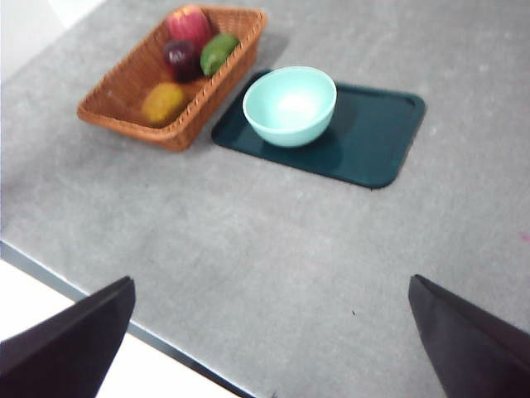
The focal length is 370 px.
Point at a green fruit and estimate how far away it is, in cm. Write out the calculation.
Pixel: (219, 47)
Edges: (202, 70), (230, 34)
Size in pixels = √((230 − 202)² + (70 − 34)²) = 46 px
Real size ≈ 7.2 cm
Distance from the camera = focal length × real size / size in pixels = 370 × 7.2 / 46 = 57.9 cm
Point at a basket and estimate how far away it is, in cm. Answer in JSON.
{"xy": [111, 105], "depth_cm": 58.2}
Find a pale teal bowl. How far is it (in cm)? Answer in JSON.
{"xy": [290, 103], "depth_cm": 52.2}
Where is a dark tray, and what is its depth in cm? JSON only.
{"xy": [363, 147], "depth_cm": 47.6}
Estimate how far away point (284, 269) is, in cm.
40.5
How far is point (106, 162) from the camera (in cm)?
55.8
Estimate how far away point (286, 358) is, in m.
0.35
